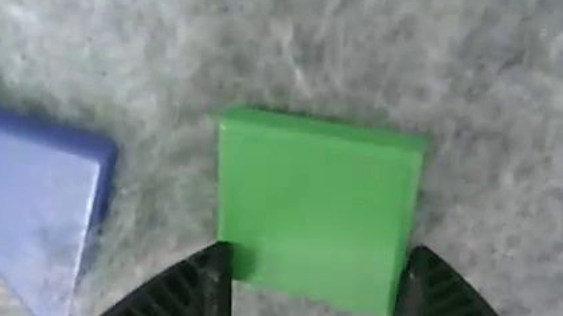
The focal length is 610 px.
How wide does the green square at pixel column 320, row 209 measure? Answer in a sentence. A grasp on the green square at pixel column 320, row 209 requires a jaw opening of about 3.5 centimeters.
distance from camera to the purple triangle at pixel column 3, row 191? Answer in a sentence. Measured from the camera, the purple triangle at pixel column 3, row 191 is 11.4 centimeters away.
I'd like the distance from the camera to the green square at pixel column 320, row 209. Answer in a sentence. The green square at pixel column 320, row 209 sits 10.7 centimeters from the camera.
